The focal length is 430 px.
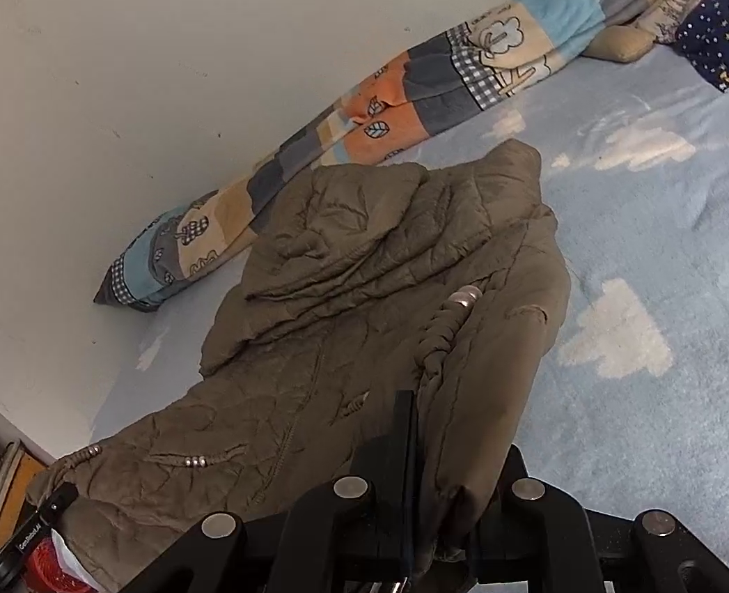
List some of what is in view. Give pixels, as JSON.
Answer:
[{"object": "jacket", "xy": [367, 313]}]

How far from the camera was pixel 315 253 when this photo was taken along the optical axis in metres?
0.507

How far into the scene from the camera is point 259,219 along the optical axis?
103.1 cm

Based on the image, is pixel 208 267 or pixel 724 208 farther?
pixel 208 267

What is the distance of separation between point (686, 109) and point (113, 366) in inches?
57.33

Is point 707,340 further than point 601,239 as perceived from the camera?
No

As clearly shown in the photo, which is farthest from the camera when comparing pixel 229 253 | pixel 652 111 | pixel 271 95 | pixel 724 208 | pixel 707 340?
pixel 271 95

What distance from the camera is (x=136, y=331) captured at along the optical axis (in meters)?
1.246

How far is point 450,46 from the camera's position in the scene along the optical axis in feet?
2.658

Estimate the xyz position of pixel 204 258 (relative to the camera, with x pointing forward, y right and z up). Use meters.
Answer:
(1.095, -0.435, 0.098)

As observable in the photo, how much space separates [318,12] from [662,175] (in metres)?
1.161

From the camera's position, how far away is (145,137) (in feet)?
4.646

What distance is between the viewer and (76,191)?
1.205 metres

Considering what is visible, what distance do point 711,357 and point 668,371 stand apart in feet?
0.111

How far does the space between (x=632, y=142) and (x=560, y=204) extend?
137 millimetres

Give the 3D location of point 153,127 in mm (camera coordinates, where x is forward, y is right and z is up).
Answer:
(1389, -821, 623)

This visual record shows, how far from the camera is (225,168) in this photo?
1476mm

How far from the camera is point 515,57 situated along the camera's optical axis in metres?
0.693
